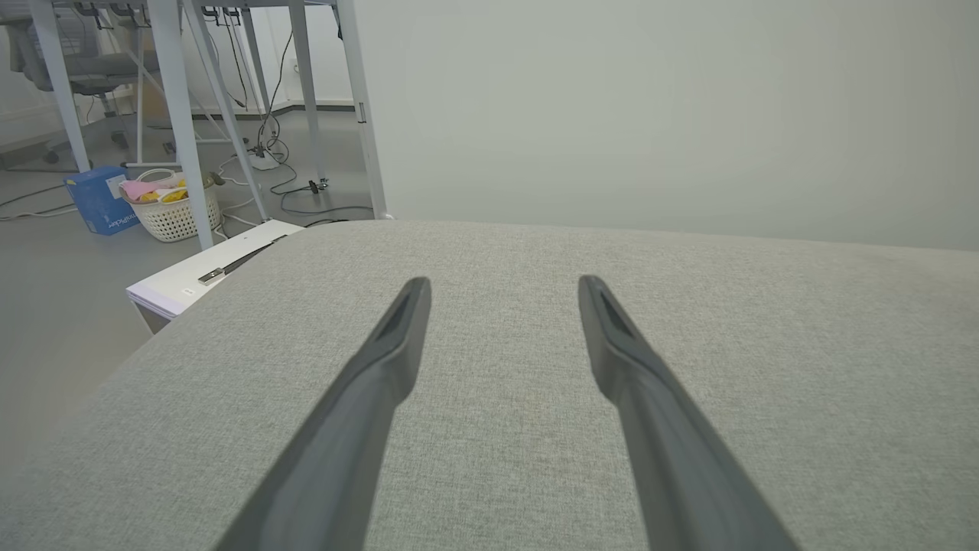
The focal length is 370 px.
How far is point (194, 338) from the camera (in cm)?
30.0
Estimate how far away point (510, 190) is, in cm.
69.1
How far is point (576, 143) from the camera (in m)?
0.623
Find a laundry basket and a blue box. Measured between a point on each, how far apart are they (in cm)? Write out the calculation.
Laundry basket: pixel (170, 207), depth ≈ 114.9 cm
Blue box: pixel (95, 200), depth ≈ 121.8 cm
Offset across the image ≈ 34.5 cm
Depth offset = 121.8 - 114.9 = 6.9 cm
Straight-line distance = sqrt(offset across the image^2 + depth offset^2) = sqrt(34.5^2 + 6.9^2) = 35.2 cm
